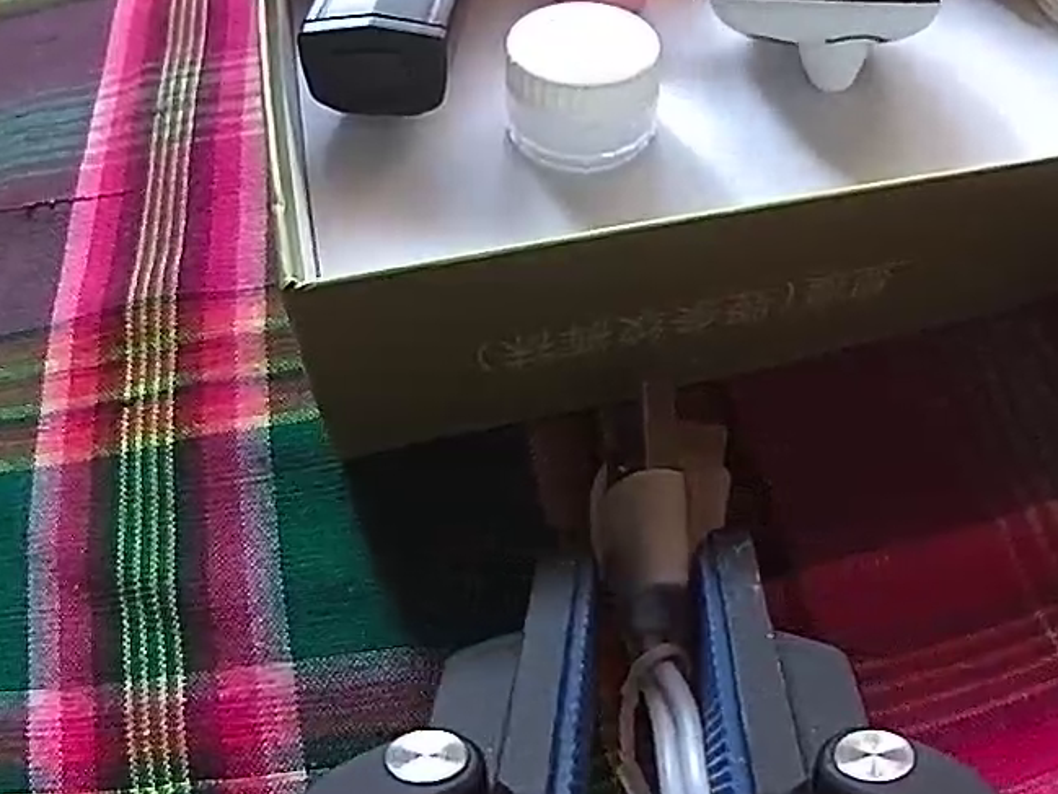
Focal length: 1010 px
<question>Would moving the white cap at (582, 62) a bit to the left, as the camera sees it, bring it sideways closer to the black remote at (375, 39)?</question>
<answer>yes</answer>
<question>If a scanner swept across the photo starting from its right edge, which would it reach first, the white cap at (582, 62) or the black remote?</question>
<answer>the white cap</answer>
